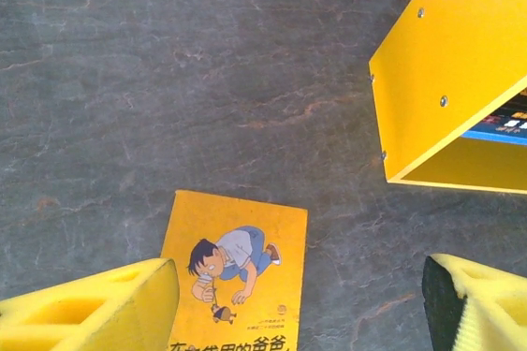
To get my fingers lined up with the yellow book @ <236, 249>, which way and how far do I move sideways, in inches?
I'd say 2.5 in left.
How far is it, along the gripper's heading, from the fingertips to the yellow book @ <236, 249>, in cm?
Around 22.0 cm to go.
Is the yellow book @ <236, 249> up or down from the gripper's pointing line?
Move down.
